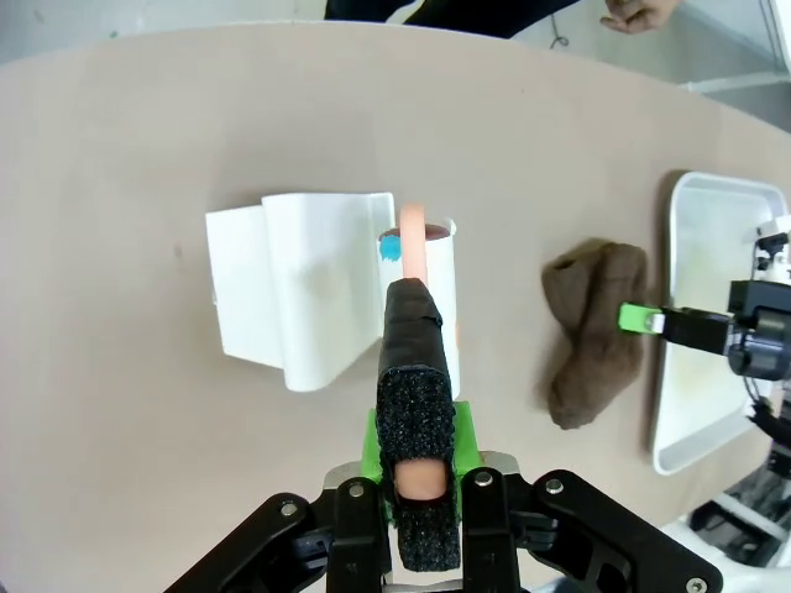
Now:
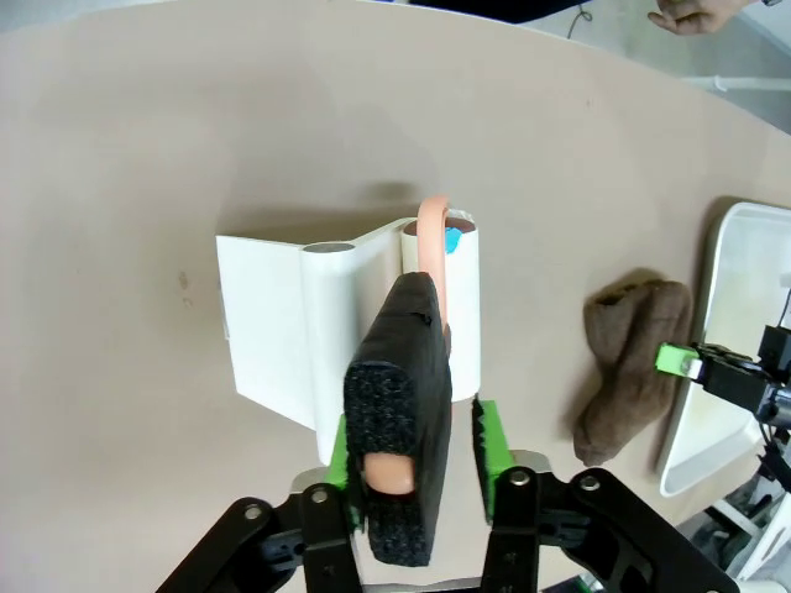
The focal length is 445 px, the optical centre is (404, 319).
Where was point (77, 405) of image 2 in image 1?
[84, 370]
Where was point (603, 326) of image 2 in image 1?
[560, 290]
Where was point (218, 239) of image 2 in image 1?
[207, 216]
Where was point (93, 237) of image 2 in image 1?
[105, 220]
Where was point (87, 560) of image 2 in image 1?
[87, 534]
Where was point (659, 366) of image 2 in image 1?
[622, 325]
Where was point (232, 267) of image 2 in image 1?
[218, 238]
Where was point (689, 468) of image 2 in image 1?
[686, 447]
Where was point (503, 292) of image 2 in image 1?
[460, 260]
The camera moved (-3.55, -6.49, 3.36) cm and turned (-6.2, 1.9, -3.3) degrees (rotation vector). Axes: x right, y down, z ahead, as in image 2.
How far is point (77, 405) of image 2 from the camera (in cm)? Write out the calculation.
Same point in image 1: (84, 370)
Lens distortion: too large to triangulate
Depth by eye ≈ 24.6 cm
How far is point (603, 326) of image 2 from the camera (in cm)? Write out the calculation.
Same point in image 1: (560, 290)
Lens distortion: too large to triangulate
Depth by eye ≈ 34.7 cm
